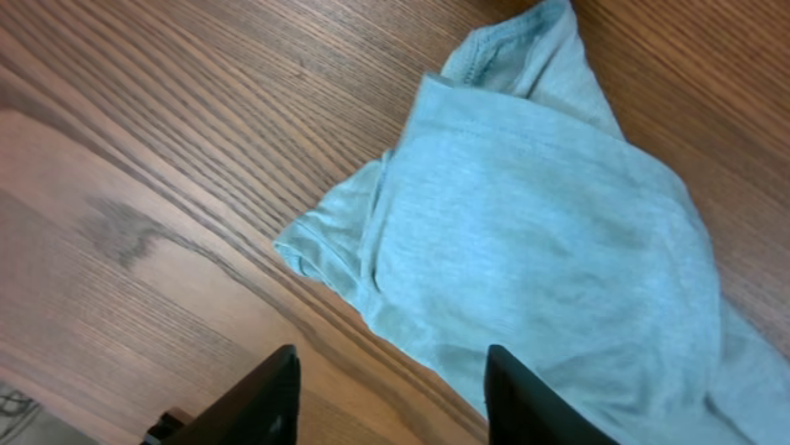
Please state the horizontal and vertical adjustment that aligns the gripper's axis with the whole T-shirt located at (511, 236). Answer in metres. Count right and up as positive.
(0.059, -0.022)
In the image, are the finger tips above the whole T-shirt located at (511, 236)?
no
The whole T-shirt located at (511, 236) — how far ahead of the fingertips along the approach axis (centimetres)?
10.7
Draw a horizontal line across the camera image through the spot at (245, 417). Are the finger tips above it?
yes
